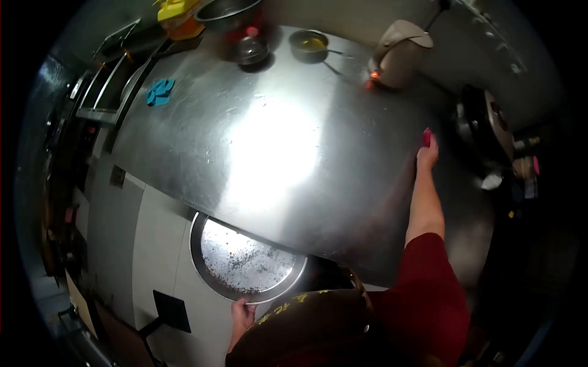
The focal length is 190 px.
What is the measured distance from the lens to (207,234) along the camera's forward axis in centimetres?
58.5

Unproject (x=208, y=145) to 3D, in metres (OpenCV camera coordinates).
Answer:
(-0.273, -0.142, 0.514)

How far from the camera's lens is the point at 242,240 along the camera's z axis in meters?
0.61

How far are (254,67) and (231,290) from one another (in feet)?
2.52

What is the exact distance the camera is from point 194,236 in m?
0.54

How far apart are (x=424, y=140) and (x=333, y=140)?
319 millimetres

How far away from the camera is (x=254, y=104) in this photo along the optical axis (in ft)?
1.73

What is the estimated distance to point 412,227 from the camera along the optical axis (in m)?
0.36

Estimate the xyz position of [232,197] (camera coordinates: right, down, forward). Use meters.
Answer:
(-0.186, 0.015, 0.504)

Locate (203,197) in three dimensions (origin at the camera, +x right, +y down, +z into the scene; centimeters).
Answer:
(-27.9, 1.7, 50.1)

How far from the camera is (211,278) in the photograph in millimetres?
537

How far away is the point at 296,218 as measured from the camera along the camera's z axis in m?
0.50

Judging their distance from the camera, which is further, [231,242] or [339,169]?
[231,242]

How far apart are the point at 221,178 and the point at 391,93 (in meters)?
0.66

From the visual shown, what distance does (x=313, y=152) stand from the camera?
506 millimetres

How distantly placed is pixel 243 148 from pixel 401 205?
0.50 meters

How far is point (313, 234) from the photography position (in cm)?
49.8

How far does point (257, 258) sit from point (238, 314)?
205 mm

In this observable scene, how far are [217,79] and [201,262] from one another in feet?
2.09
